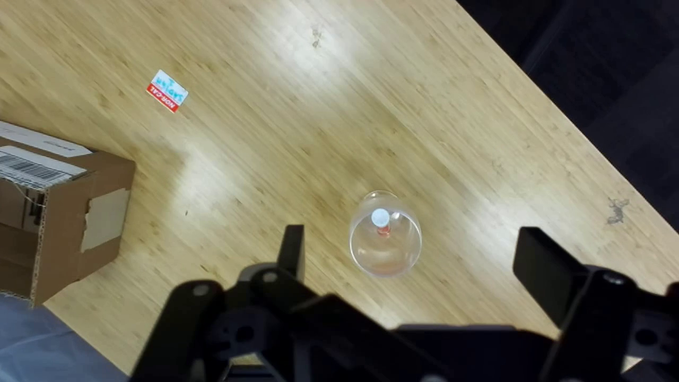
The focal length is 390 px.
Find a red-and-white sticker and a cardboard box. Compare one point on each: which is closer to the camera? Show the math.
Red-and-white sticker: at (168, 92), depth ≈ 54.6 cm
Cardboard box: at (64, 181), depth ≈ 43.4 cm
Compare the depths: 43.4 < 54.6
Answer: cardboard box
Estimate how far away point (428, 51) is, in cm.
51.0
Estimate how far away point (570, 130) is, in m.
0.518
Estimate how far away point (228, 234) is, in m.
0.585
